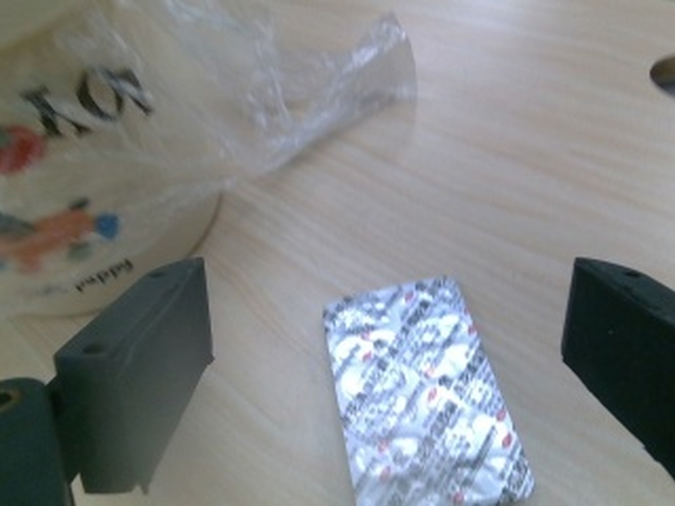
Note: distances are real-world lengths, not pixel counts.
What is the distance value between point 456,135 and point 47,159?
0.635ft

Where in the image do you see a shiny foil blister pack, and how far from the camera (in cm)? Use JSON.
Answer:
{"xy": [427, 397], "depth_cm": 16.1}

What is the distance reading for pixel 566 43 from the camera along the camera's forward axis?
0.958 ft

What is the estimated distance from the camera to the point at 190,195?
18.5 cm

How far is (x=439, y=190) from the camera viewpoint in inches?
9.06

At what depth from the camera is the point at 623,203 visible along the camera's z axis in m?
0.210

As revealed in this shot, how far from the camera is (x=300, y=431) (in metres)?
0.169

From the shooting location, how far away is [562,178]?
22.5 cm

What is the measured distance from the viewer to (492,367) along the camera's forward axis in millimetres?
173

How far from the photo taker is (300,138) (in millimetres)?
245

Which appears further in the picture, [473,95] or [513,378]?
[473,95]

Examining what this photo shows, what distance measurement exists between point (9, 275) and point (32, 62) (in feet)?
0.283

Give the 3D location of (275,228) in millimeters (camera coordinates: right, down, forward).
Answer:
(-31, -12, 229)

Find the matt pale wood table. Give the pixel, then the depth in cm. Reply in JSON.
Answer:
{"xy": [551, 159], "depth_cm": 23.3}

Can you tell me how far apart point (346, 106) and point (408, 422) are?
175 mm

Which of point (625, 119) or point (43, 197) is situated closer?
point (43, 197)

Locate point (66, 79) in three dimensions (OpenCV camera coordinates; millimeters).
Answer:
(-83, -53, 141)

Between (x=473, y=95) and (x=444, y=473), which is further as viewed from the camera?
(x=473, y=95)

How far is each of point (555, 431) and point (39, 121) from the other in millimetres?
196
